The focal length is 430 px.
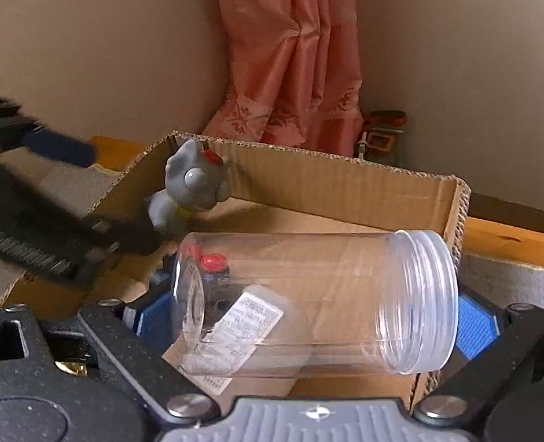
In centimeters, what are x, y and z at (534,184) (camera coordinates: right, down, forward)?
(66.5, -8.3, 95.0)

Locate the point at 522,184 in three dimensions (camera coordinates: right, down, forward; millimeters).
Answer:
(639, -83, 968)

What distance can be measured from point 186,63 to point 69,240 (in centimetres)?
61.1

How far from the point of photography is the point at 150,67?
25.23 inches

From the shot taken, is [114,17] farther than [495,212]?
No

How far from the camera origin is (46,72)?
1.535 feet

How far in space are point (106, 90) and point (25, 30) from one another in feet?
0.56

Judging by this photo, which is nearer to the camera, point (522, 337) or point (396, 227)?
point (522, 337)

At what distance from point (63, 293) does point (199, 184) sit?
13.0 centimetres

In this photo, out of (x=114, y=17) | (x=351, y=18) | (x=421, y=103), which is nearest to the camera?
(x=114, y=17)

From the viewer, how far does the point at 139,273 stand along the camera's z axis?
323mm

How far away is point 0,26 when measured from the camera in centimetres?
38.4

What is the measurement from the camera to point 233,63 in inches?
30.88

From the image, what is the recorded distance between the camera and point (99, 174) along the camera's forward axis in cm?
44.0

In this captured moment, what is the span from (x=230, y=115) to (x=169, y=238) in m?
0.49

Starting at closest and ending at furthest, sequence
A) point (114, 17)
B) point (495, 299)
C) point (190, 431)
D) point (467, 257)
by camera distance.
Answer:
point (190, 431) < point (495, 299) < point (467, 257) < point (114, 17)

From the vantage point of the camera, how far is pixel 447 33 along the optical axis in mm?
817

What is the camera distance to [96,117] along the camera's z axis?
572 mm

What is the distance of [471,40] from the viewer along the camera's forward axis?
802 millimetres

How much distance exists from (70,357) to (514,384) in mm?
91

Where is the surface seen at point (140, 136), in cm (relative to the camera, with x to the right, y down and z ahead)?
(-21.6, -13.3, 67.2)

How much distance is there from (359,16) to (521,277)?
779mm
